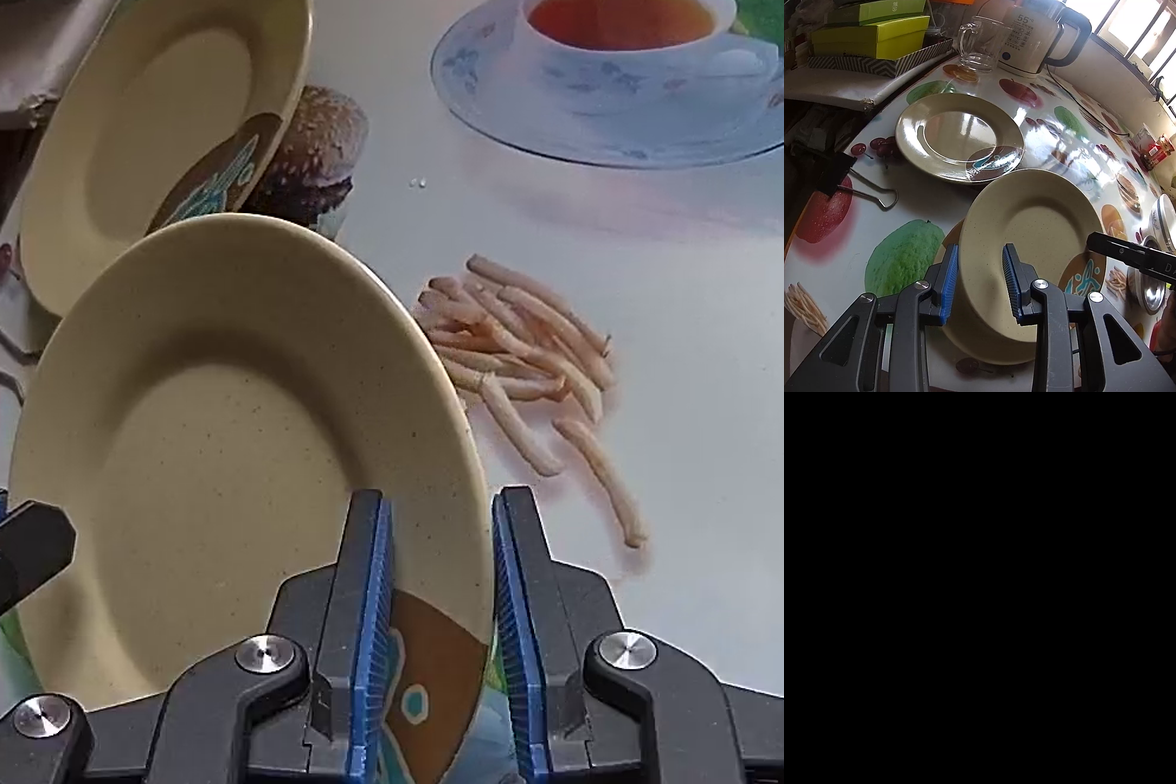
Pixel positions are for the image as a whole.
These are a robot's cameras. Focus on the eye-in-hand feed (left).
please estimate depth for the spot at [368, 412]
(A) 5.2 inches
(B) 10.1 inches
(A) 5.2 inches
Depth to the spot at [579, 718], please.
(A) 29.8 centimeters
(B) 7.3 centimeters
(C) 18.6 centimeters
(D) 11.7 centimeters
(B) 7.3 centimeters
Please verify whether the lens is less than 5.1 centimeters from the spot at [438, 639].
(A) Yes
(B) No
(B) No
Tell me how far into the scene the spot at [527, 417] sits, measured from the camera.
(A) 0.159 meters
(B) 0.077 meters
(A) 0.159 meters
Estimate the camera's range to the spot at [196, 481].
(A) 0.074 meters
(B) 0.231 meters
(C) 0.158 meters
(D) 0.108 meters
(C) 0.158 meters
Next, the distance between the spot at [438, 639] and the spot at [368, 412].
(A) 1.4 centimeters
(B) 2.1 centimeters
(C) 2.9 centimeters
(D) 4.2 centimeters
(D) 4.2 centimeters
